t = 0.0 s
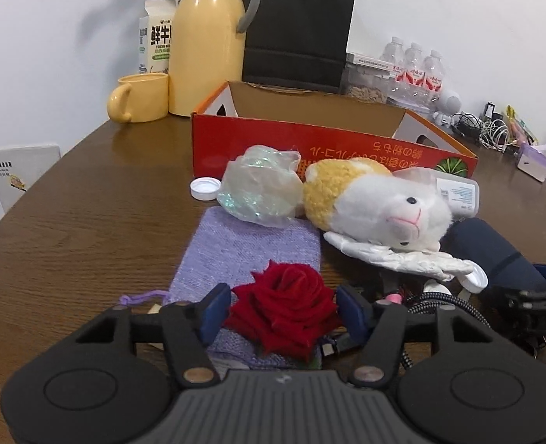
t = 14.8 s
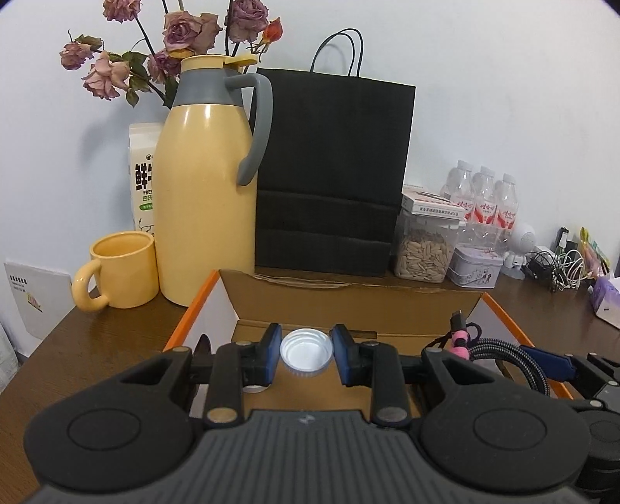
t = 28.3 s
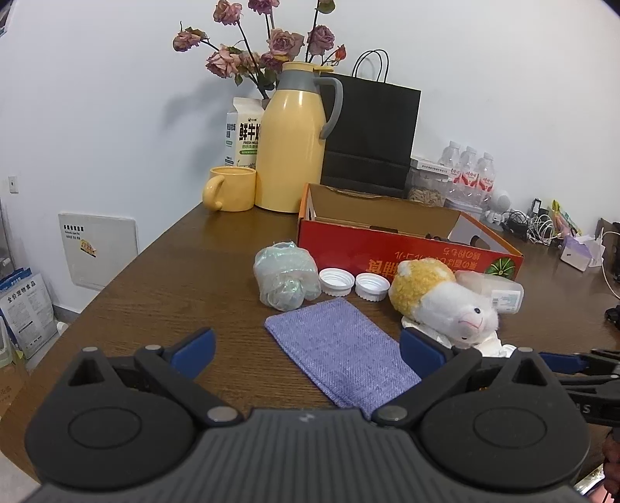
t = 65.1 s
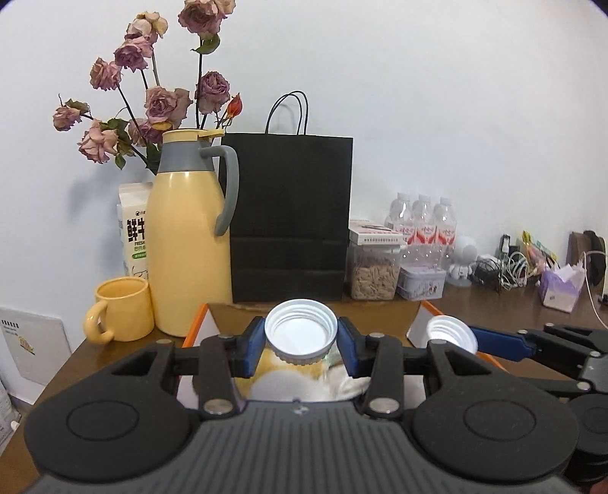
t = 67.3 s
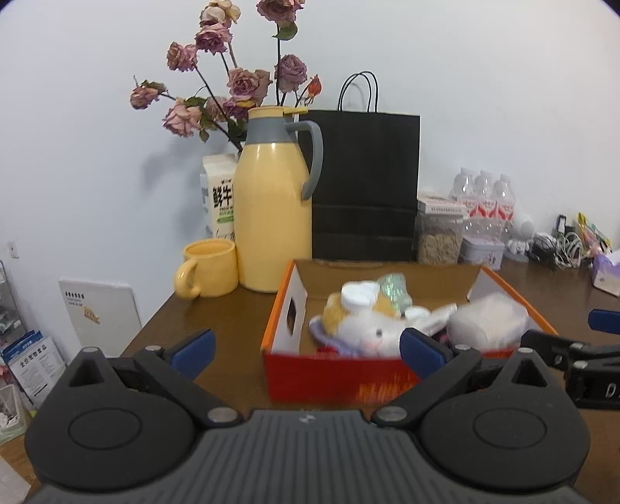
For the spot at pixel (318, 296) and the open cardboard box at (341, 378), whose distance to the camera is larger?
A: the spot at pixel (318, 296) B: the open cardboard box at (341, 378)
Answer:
A
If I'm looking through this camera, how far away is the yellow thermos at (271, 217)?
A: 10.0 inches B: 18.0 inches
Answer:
B
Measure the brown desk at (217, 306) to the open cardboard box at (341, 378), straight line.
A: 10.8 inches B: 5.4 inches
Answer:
A
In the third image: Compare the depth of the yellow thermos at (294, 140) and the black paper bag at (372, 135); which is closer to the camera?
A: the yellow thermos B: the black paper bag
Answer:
A
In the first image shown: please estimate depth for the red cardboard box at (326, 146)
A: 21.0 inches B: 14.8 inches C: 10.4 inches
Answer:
C
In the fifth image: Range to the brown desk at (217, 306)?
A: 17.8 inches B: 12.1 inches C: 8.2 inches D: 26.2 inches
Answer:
A
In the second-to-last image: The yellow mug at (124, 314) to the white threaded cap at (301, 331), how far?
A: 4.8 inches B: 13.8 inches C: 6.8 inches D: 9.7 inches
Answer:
B
